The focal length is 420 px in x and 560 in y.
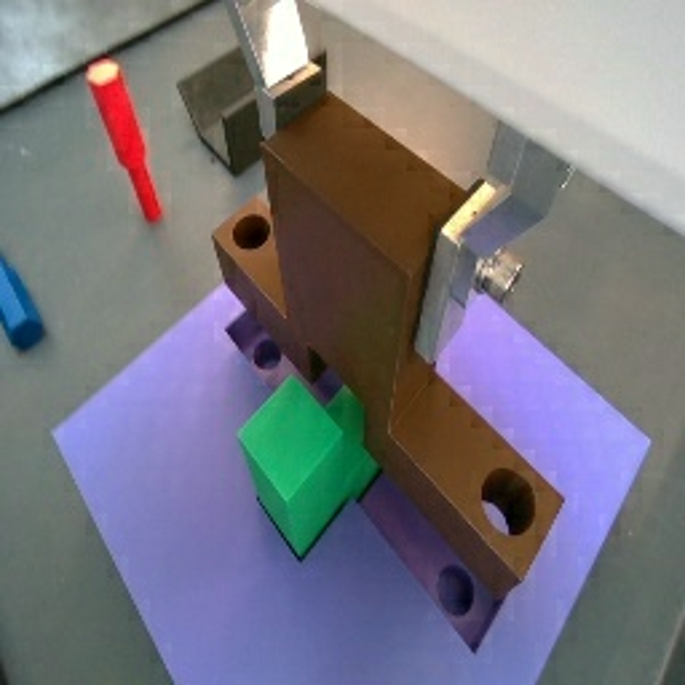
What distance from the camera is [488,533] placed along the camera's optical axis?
0.515 feet

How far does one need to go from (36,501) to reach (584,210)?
0.46 metres

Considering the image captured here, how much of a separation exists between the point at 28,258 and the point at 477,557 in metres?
0.39

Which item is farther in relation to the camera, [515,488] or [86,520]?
[86,520]

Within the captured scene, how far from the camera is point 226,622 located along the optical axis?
18.5 cm

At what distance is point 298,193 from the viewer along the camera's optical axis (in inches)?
5.39

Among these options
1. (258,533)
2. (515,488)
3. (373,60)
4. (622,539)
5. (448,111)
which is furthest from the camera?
(373,60)

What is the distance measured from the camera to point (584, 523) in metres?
0.20

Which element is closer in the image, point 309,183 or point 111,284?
point 309,183

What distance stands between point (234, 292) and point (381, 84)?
1.016 feet

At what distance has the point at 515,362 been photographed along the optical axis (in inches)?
9.60

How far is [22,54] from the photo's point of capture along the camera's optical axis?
44.0cm

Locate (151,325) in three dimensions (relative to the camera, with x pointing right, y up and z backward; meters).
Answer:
(-0.141, 0.012, -0.322)

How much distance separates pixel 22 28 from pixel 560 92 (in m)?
0.57

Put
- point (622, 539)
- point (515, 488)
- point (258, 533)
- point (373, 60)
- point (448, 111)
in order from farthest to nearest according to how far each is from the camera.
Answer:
point (373, 60) → point (448, 111) → point (622, 539) → point (258, 533) → point (515, 488)

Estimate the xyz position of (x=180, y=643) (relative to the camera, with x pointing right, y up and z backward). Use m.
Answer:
(-0.067, -0.098, -0.181)

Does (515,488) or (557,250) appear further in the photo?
(557,250)

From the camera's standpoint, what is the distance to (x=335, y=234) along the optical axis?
0.13m

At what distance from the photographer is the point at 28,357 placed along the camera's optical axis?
309mm

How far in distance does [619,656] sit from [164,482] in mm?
254

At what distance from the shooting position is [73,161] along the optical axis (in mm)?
406

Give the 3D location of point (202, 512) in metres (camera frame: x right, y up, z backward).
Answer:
(-0.065, -0.062, -0.206)

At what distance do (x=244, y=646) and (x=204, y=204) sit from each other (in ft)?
0.95
